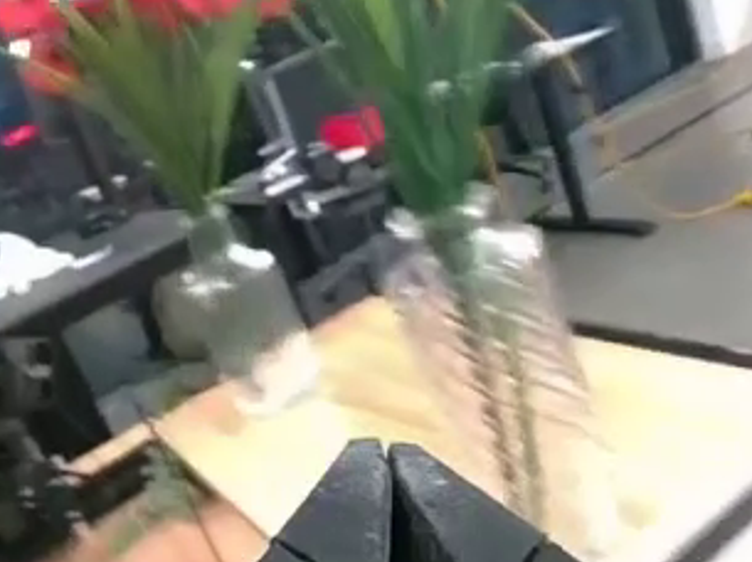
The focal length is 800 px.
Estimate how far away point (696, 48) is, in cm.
512.5
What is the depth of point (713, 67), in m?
4.754
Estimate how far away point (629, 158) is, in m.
4.044
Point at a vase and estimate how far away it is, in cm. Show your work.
Location: (242, 311)
Edges: (195, 214), (288, 402)
Span in pixels = √((288 - 195)² + (402 - 214)²) = 210 px
Real span ≈ 12.8 cm
Depth = focal length · real span / span in pixels = 800 · 12.8 / 210 = 48.8 cm
